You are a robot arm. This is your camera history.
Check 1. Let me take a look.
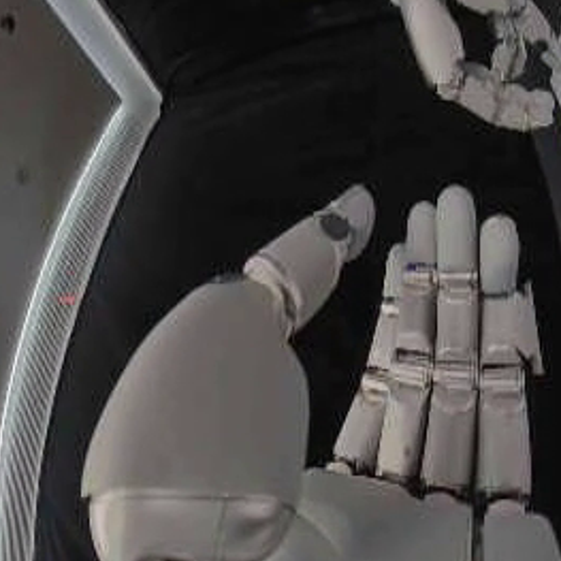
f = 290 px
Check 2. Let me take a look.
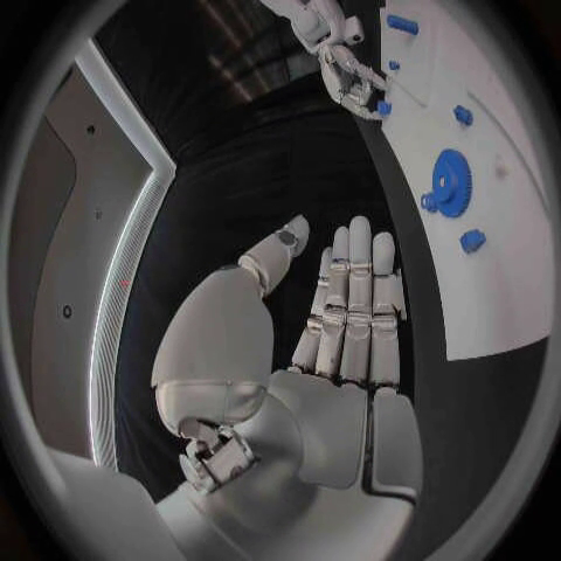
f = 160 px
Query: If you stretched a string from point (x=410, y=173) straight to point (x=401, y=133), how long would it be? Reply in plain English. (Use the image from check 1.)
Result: I'd say 14.3 centimetres.
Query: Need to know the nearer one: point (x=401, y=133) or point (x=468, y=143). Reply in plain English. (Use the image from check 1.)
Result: Point (x=468, y=143), by the look of it.
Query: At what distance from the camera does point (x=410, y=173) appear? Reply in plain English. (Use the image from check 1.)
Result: I'd estimate 74.4 centimetres.
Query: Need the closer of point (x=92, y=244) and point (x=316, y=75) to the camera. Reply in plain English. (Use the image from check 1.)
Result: The closer one is point (x=316, y=75).
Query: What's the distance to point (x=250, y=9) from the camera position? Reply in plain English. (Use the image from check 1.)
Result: Approximately 120.5 centimetres.
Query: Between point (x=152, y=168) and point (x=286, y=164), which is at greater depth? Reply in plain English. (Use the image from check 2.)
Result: That would be point (x=152, y=168).
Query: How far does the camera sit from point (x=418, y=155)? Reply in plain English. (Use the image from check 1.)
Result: 75.5 centimetres or so.
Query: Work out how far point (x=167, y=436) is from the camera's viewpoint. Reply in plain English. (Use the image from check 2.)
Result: That's 52.3 centimetres.
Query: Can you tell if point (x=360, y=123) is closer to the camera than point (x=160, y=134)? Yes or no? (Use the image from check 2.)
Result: yes
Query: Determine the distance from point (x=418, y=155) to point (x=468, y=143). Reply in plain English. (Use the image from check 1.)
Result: Roughly 14.8 centimetres in a straight line.
